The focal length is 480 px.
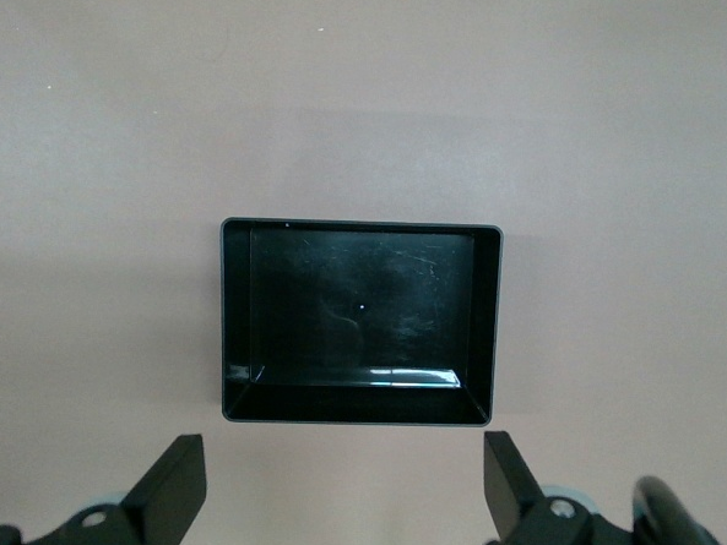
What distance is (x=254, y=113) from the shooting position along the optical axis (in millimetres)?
623

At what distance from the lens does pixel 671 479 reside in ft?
2.21

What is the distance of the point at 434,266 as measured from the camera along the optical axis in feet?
2.11

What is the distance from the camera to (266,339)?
662 mm

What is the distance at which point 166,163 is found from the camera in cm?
63.2

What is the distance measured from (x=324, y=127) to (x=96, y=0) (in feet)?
1.09

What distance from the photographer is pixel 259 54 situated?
613 millimetres

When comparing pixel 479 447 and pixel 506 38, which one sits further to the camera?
pixel 479 447

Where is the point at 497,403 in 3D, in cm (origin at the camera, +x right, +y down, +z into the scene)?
(18.9, 18.6, 66.7)

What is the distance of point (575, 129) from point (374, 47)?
286 mm

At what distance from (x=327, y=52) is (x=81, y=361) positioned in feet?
1.77

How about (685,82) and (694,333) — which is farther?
(694,333)

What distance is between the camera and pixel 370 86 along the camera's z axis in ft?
2.02

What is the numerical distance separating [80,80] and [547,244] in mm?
655

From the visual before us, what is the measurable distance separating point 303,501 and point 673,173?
69.0 centimetres

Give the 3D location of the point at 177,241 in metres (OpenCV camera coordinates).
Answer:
(-0.252, -0.042, 0.646)

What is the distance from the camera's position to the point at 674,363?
653mm

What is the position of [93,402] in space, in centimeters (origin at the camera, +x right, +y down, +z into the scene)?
(-37.9, 18.3, 67.4)

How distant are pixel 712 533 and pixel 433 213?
626mm

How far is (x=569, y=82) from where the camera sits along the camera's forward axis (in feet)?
2.00
